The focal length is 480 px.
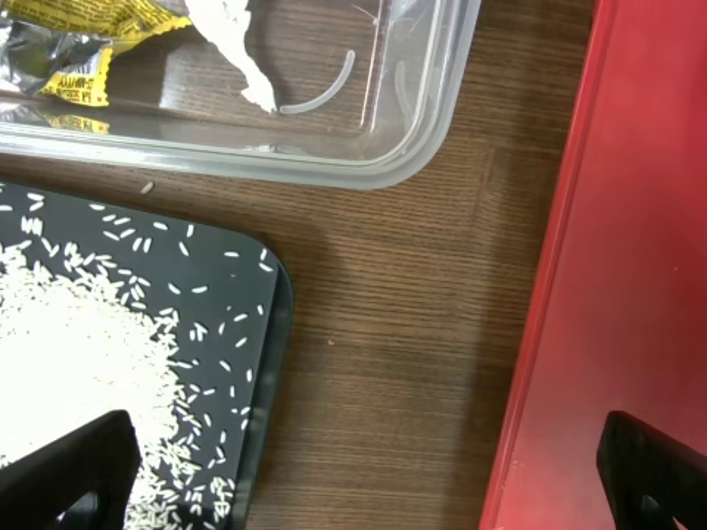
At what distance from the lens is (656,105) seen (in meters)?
0.206

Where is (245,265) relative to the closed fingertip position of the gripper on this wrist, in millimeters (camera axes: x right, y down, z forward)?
(-51, -34, 119)

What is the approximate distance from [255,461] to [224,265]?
10.2 centimetres

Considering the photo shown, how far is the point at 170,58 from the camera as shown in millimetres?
192

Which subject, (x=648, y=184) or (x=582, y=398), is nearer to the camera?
(x=648, y=184)

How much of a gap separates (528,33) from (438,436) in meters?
0.195

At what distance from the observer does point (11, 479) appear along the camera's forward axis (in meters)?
0.068

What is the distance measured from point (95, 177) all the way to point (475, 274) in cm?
17.2

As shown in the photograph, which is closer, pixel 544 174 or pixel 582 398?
pixel 544 174

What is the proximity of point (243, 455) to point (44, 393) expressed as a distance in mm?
96

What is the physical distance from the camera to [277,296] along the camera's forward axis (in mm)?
219

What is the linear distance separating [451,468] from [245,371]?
0.120m

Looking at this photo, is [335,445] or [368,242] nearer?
[368,242]

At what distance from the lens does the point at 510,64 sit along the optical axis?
201mm

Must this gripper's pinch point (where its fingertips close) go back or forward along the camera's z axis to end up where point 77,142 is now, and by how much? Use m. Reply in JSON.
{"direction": "forward", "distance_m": 0.025}

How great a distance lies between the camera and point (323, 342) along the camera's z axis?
0.750ft

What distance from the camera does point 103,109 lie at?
19.3 cm

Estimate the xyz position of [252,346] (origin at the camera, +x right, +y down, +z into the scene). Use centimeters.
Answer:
(-4.7, 3.8, 22.4)

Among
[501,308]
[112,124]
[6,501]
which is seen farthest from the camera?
[501,308]

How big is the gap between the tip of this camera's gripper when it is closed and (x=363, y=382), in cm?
14.2

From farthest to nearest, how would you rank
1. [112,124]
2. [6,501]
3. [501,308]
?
1. [501,308]
2. [112,124]
3. [6,501]

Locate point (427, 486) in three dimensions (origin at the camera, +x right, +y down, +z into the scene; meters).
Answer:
(0.040, 0.118, 0.252)

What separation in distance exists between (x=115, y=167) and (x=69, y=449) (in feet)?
0.511

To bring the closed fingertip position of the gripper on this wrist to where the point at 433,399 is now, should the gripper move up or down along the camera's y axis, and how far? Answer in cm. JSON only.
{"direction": "down", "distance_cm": 3.4}

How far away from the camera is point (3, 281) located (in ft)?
0.691

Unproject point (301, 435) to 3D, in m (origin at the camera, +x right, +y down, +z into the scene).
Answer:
(-0.026, 0.086, 0.241)

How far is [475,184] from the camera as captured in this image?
0.213 m
